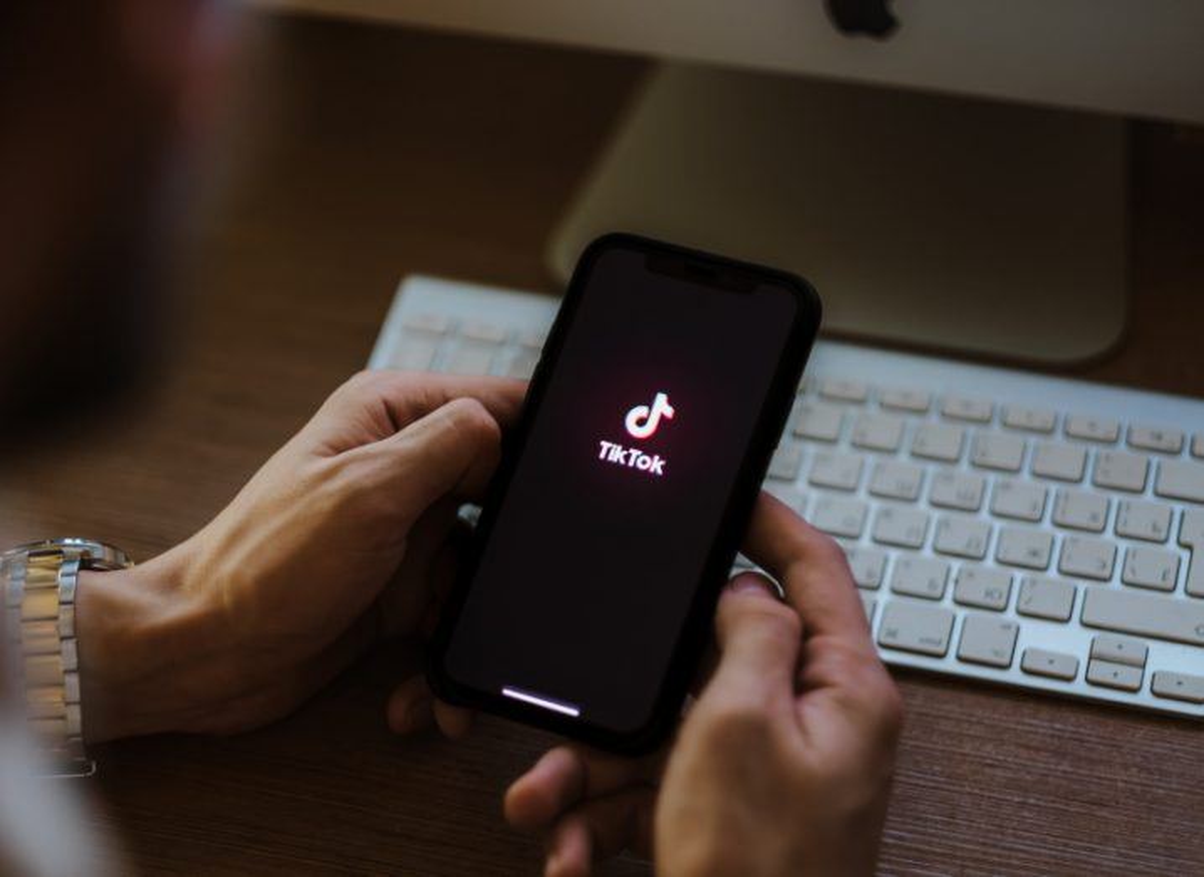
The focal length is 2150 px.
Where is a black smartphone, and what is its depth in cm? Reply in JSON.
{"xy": [626, 492], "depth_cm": 57.6}
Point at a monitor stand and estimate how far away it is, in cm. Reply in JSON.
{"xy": [881, 205], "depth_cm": 72.3}
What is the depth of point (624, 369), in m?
0.588
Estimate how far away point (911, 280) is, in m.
0.701
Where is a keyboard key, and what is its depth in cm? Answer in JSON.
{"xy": [916, 627], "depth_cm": 60.4}
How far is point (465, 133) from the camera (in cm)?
77.9
